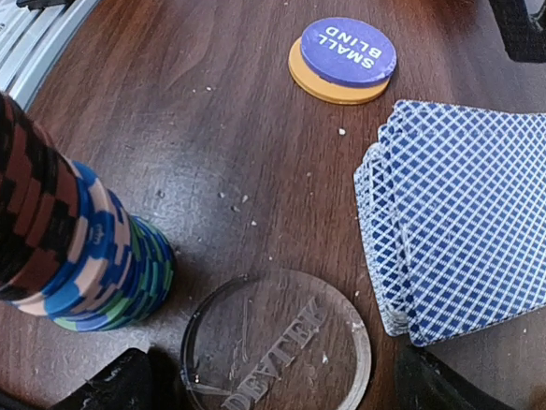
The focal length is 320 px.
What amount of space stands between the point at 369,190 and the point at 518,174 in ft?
0.185

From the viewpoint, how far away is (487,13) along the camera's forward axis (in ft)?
0.544

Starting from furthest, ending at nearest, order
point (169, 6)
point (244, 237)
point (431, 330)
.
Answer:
point (169, 6), point (244, 237), point (431, 330)

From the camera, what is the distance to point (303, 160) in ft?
0.399

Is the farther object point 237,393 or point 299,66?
point 299,66

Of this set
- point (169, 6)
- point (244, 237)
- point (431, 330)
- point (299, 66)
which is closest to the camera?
point (431, 330)

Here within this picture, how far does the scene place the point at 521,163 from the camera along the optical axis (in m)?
0.090

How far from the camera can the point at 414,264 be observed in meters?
0.082

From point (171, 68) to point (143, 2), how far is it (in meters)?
0.073

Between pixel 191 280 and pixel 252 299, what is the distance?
0.022 metres

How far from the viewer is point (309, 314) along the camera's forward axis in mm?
102

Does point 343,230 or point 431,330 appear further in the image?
point 343,230

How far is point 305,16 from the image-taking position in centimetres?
15.2

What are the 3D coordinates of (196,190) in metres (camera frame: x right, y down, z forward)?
(-0.029, -0.005, 0.117)

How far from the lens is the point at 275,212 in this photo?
11.5cm

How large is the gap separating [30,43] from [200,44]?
0.133 m

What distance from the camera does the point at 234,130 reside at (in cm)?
12.6

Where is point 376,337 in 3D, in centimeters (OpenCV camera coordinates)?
(3.6, 4.6, 10.0)

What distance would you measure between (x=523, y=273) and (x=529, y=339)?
4.9cm

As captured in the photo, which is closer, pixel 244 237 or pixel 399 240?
pixel 399 240

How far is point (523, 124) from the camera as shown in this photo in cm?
9.4

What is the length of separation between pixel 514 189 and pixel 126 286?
125 mm

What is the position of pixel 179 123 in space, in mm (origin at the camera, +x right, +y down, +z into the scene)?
(-39, -35, 128)
